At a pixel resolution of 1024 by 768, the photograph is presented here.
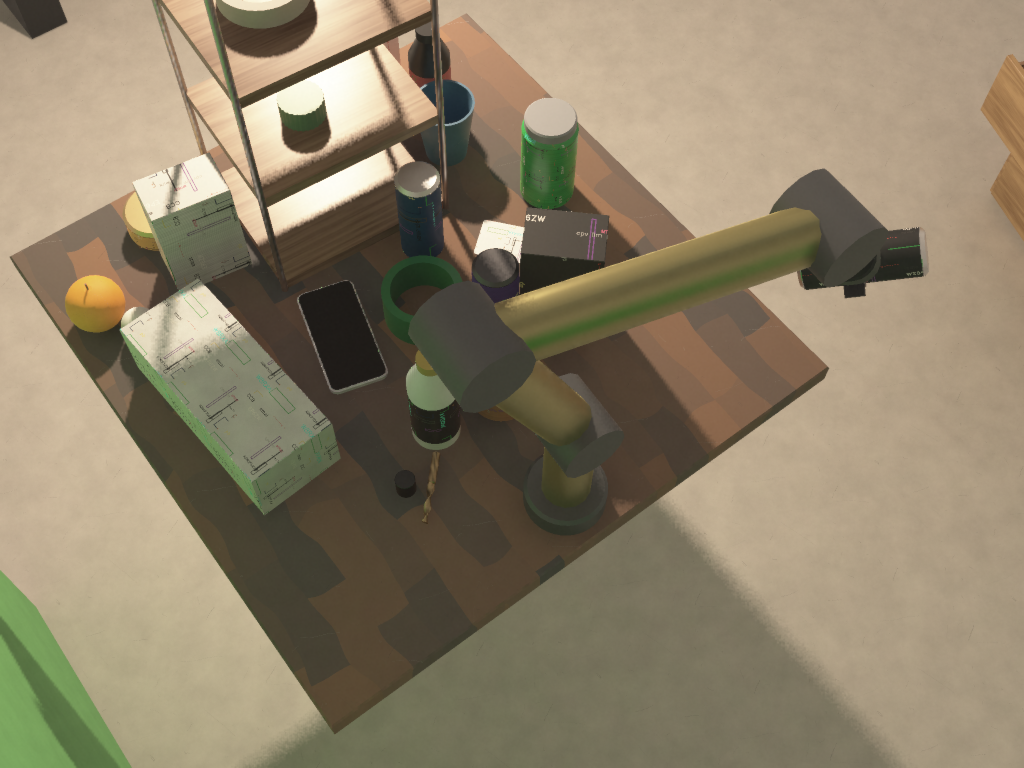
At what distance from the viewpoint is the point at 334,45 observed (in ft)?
4.09

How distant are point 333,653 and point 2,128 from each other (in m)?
1.93

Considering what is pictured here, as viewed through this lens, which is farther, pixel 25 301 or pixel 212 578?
pixel 25 301

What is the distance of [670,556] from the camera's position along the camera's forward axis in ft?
7.37

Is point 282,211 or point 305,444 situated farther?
point 282,211

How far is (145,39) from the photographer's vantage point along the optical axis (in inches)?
112.88

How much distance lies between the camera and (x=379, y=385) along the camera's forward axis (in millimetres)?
1433

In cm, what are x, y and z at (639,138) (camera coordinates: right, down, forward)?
(28.3, -54.5, 273.5)

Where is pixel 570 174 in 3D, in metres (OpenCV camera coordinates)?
(0.072, -0.258, 1.517)

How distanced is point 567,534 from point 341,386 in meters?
0.32

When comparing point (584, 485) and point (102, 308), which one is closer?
point (584, 485)

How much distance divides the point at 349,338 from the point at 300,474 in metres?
0.19

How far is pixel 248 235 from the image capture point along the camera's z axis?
1.54 metres

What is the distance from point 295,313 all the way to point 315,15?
1.208ft

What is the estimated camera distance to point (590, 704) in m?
2.11

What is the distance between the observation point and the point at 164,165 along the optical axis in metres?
2.68

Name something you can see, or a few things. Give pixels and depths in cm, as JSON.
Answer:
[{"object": "phone", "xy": [342, 337], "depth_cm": 145.5}, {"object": "can", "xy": [419, 209], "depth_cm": 142.6}]

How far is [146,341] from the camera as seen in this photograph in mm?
1359
